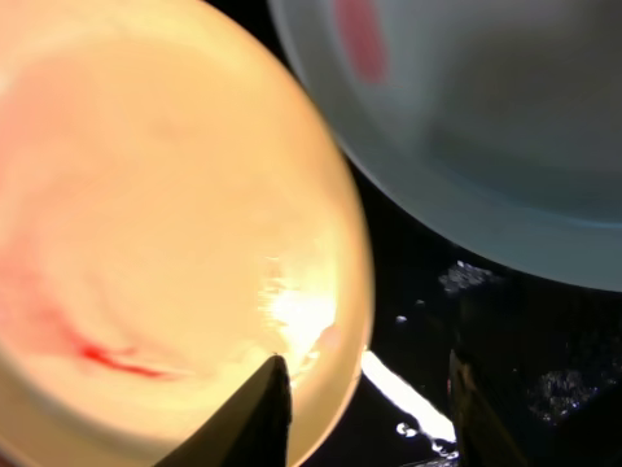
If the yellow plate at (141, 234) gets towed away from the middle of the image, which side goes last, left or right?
right
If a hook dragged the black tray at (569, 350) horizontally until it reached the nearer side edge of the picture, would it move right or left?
right
